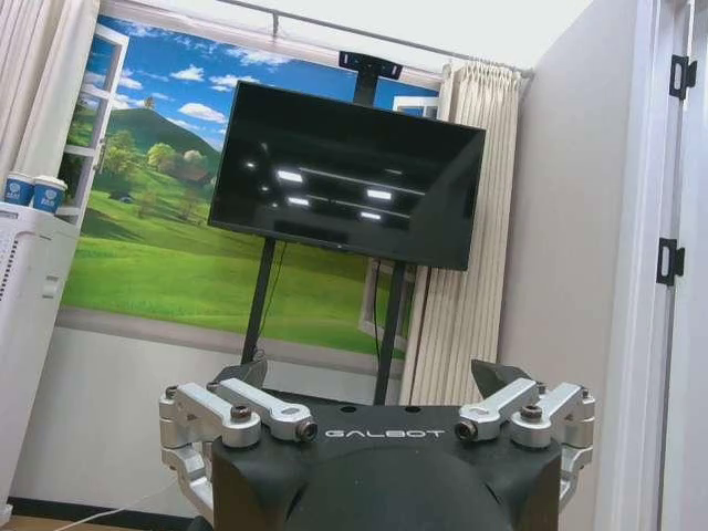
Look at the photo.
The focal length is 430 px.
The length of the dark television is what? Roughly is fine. 1.0 m.
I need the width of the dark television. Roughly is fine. 0.6 m.
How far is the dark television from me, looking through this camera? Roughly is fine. 1.6 m.
